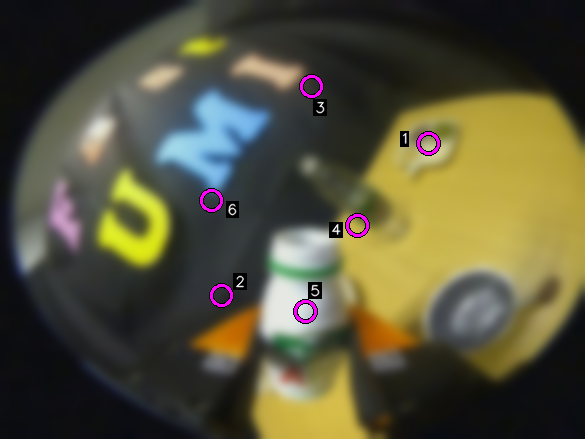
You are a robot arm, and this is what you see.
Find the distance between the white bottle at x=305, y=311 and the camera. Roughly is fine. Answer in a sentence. The white bottle at x=305, y=311 sits 9 cm from the camera.
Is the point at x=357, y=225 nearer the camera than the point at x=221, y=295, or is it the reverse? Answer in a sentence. In the comparison between the point at x=357, y=225 and the point at x=221, y=295, the closer to the camera is the point at x=357, y=225.
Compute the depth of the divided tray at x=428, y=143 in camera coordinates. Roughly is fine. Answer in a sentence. The depth of the divided tray at x=428, y=143 is 36 cm.
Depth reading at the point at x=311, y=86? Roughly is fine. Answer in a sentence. Measured from the camera, the point at x=311, y=86 is 59 cm away.
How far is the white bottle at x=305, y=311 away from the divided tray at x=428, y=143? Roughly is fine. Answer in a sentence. The actual distance between the white bottle at x=305, y=311 and the divided tray at x=428, y=143 is close to 48 cm.
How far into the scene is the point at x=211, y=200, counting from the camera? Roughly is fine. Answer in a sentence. Along the camera's viewing axis, the point at x=211, y=200 is 57 cm out.
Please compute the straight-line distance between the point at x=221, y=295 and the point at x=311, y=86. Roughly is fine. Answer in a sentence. Measured in 3D, the distance from the point at x=221, y=295 to the point at x=311, y=86 is 92 cm.
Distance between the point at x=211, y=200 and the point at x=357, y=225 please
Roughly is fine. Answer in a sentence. A straight line from the point at x=211, y=200 to the point at x=357, y=225 would be 42 cm long.
